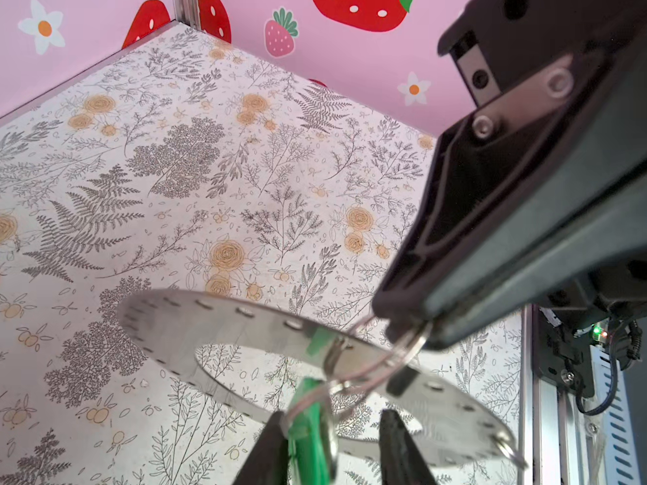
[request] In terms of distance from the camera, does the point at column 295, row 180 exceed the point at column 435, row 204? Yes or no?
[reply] yes
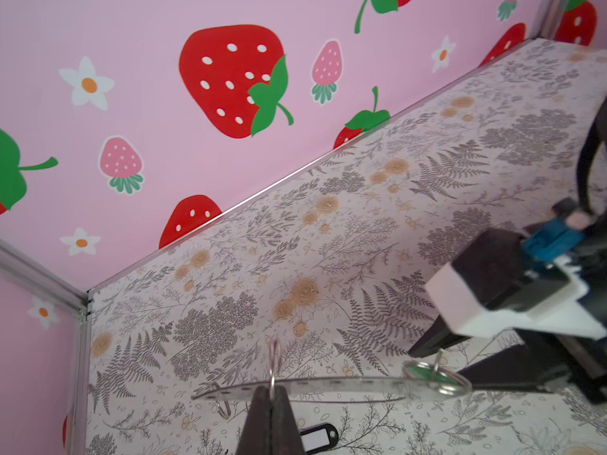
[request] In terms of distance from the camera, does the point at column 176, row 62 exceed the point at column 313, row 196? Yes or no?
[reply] no
